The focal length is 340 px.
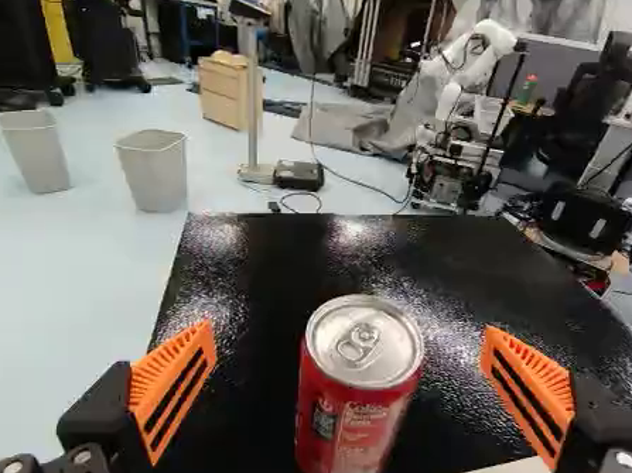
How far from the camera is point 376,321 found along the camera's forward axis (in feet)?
0.519

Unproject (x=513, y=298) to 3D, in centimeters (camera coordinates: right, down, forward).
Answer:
(21.7, 6.8, 34.6)

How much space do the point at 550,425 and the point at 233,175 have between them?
2.655 m

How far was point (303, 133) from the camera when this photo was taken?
364.0cm

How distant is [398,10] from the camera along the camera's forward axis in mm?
4406

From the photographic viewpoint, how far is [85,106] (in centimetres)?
366.9

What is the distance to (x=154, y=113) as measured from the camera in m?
3.731

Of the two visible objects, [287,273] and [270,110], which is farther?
[270,110]

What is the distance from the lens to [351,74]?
18.303 ft

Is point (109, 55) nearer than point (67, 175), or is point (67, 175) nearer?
point (67, 175)

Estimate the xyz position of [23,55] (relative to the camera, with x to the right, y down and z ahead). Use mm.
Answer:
(-2523, -1564, 3259)

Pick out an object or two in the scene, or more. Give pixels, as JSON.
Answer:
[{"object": "upright red can", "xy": [354, 427]}]

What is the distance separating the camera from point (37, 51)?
10.730ft

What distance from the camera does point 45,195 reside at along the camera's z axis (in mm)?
2082

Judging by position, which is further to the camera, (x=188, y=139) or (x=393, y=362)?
(x=188, y=139)

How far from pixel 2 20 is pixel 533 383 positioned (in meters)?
4.341

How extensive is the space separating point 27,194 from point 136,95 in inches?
104.62

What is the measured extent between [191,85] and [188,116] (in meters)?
1.617
